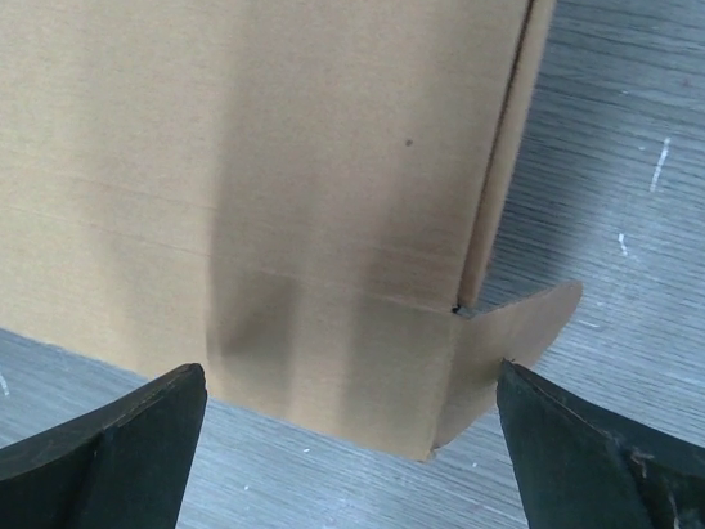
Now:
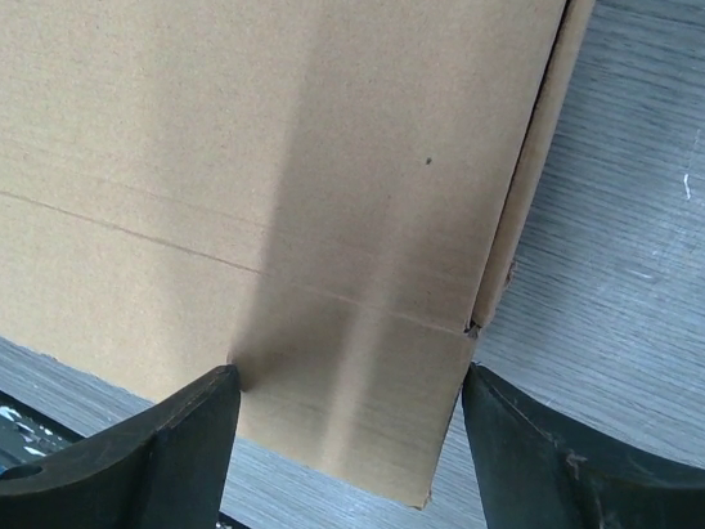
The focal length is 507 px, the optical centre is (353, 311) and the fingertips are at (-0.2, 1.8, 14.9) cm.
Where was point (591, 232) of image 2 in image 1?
[541, 287]
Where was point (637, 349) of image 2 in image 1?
[591, 391]
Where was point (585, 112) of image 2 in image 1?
[527, 180]
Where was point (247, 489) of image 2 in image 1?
out of view
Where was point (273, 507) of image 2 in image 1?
out of view
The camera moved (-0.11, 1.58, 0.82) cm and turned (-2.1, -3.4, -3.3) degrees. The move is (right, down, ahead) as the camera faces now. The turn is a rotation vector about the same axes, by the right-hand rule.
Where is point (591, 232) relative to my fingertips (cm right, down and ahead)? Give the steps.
In image 1: (541, 287)
Lens distortion: small
Without the rotation = (541, 287) rotated by (2.1, 3.4, 3.3) degrees = (578, 280)
Parallax in y = 280 - 232 = 48 px
Pixels from centre = 280 - 311 = -31 px
Depth = (focal length · move down - pixels from centre · move ahead) / parallax = (507 · 1.58 - (-31) · 0.82) / 48 = (801.06 - (-25.42)) / 48 = 826.48 / 48 = 17.2 cm
Right of the camera = (x - centre x) · depth / focal length = (591 - 353) · 17.2 / 507 = 8.1 cm
Down from the camera = (y - centre y) · depth / focal length = (232 - 311) · 17.2 / 507 = -2.7 cm
From the fingertips = (right, down, depth) - fingertips = (8.1, -2.7, 17.2) - (-0.2, 1.8, 14.9) = (8.3, -4.5, 2.3) cm
Between the fingers? no
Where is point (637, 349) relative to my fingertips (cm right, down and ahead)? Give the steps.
In image 1: (591, 391)
Lens distortion: small
Without the rotation = (591, 391) rotated by (2.1, 3.4, 3.3) degrees = (623, 389)
Parallax in y = 389 - 349 = 40 px
Pixels from centre = 389 - 311 = 78 px
Depth = (focal length · move down - pixels from centre · move ahead) / parallax = (507 · 1.58 - 78 · 0.82) / 40 = (801.06 - 63.96) / 40 = 737.1 / 40 = 18.4 cm
Right of the camera = (x - centre x) · depth / focal length = (637 - 353) · 18.4 / 507 = 10.3 cm
Down from the camera = (y - centre y) · depth / focal length = (349 - 311) · 18.4 / 507 = 1.4 cm
From the fingertips = (right, down, depth) - fingertips = (10.3, 1.4, 18.4) - (-0.2, 1.8, 14.9) = (10.5, -0.4, 3.5) cm
Between the fingers? no
